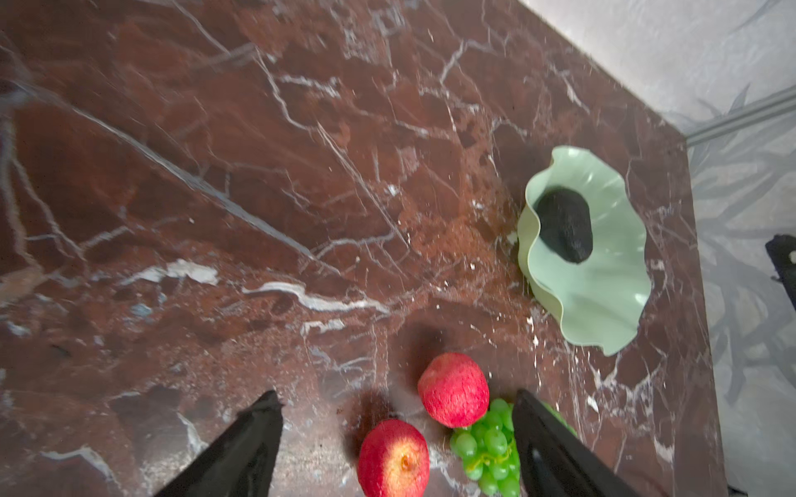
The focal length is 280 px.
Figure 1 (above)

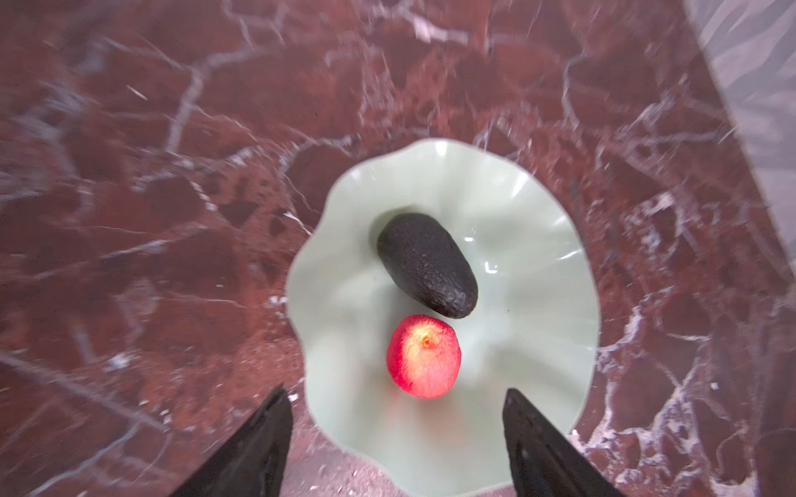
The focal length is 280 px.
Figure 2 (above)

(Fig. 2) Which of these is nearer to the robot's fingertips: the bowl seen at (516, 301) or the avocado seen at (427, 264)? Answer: the avocado
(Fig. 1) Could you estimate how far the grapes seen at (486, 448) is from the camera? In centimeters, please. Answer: roughly 24.5 cm
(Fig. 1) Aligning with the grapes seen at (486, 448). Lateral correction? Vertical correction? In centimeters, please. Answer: right by 8.1 cm; down by 16.9 cm
